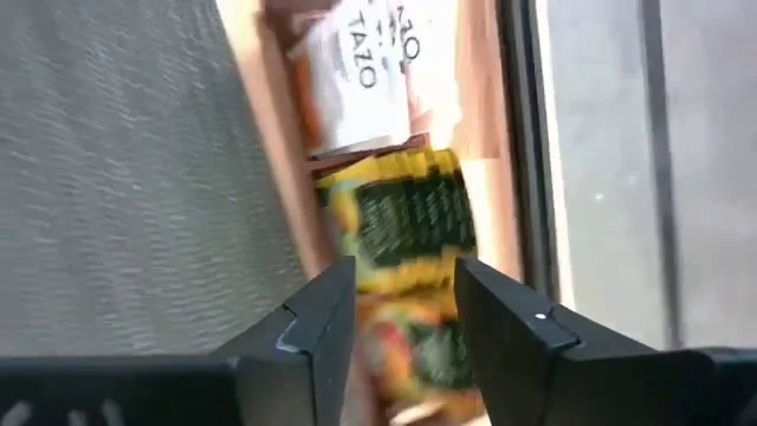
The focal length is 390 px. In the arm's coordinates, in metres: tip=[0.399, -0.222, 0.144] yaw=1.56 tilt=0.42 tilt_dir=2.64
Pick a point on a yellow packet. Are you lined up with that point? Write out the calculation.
Yellow packet: at (407, 231)
Where the gripper would land: (361, 248)
Gap right in the image ≈ 0.020 m
Gap up in the image ≈ 0.009 m
Image right, in the arm's axes = (cos(yaw), sin(yaw)) = (cos(1.56), sin(1.56)) = (0.011, 1.000)
Image up, in the arm's axes = (-sin(yaw), cos(yaw)) = (-1.000, 0.011)
Move = gap right × image right + gap up × image up = 0.020 × (0.011, 1.000) + 0.009 × (-1.000, 0.011) = (-0.009, 0.020) m
Target = tip + move = (0.399, -0.222) + (-0.009, 0.020) = (0.390, -0.202) m
Length of the move = √((-0.009)² + 0.020²) = 0.022 m
Lined up (within 0.02 m)? 0.022 ≥ 0.02, so no
